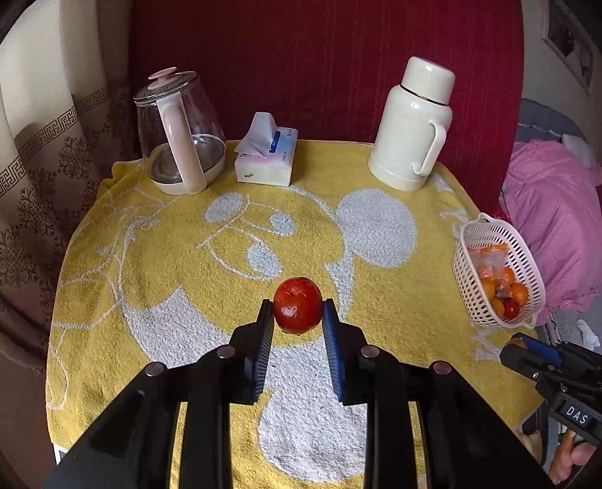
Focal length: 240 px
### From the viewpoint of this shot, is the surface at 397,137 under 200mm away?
No.

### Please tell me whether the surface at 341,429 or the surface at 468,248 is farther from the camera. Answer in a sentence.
The surface at 468,248 is further.

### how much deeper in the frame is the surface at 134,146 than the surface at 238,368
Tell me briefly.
Roughly 680mm.

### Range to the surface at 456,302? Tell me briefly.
Around 283mm.

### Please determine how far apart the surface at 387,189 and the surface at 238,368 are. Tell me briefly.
Best guess: 413mm.

